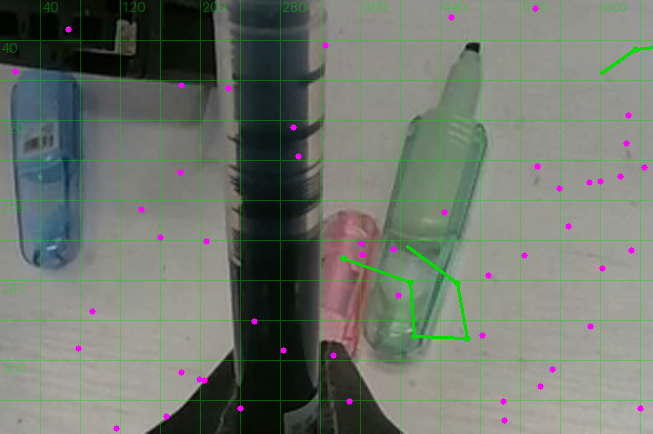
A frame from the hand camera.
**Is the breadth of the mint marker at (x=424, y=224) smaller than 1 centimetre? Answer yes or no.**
No

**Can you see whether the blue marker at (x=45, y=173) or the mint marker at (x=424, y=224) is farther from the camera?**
blue marker

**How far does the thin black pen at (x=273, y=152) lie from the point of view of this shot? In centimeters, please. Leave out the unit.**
8.0

